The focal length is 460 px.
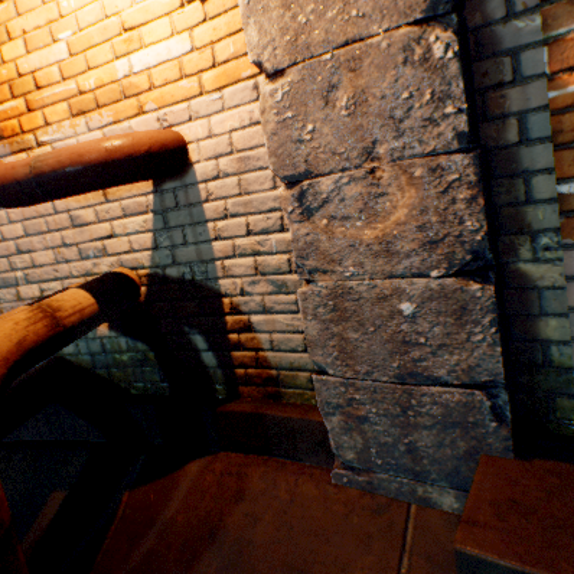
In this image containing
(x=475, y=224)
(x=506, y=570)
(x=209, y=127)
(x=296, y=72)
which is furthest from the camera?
(x=209, y=127)

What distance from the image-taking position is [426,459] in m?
1.77

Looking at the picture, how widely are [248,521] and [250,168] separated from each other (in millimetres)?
1503

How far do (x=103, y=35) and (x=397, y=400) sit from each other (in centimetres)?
204

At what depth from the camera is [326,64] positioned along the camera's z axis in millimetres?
1490

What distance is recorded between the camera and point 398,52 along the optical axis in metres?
1.38

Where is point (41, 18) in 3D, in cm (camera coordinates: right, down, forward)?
(-122, -134, 208)

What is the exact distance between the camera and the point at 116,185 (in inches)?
74.7

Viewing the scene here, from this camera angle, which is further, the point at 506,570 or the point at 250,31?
the point at 250,31

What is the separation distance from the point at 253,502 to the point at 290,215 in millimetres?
1260

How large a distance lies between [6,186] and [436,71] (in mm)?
1781

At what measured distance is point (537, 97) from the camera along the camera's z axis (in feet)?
4.68

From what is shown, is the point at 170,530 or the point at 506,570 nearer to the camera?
the point at 506,570

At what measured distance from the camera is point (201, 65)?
1.90 meters

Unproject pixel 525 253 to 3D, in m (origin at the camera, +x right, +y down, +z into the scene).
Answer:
(0.75, -0.12, 1.58)

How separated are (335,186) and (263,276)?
0.63 meters

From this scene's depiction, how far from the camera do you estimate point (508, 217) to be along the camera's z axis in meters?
1.57

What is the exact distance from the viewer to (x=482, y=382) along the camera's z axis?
160 centimetres

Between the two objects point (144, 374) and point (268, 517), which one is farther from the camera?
point (144, 374)

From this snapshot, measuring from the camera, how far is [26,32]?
6.97 feet

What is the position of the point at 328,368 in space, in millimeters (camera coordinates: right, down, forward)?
(148, 309, 1851)

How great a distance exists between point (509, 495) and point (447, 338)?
47cm

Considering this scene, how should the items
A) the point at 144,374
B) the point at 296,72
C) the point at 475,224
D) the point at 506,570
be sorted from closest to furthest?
the point at 506,570
the point at 475,224
the point at 296,72
the point at 144,374
